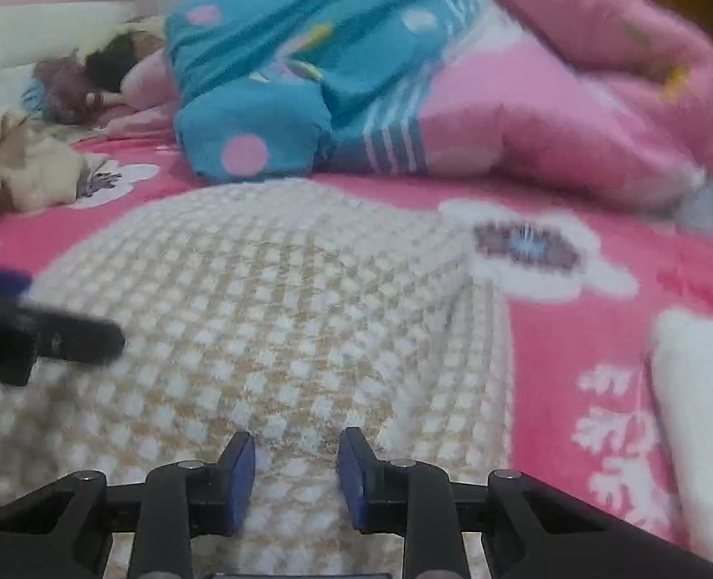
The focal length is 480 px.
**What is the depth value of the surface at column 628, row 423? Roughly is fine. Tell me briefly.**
The distance between the lens and the surface at column 628, row 423 is 0.24 metres.

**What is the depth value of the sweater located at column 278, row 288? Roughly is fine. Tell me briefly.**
The distance between the lens and the sweater located at column 278, row 288 is 0.21 metres.

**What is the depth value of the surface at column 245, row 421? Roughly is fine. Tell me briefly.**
The distance between the lens and the surface at column 245, row 421 is 0.16 metres.

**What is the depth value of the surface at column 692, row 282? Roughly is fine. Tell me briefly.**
The distance between the lens and the surface at column 692, row 282 is 0.44 metres.

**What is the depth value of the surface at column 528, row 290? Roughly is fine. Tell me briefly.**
The distance between the lens and the surface at column 528, row 290 is 0.39 metres.

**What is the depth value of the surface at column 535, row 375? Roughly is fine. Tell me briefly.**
The distance between the lens and the surface at column 535, row 375 is 0.28 metres.

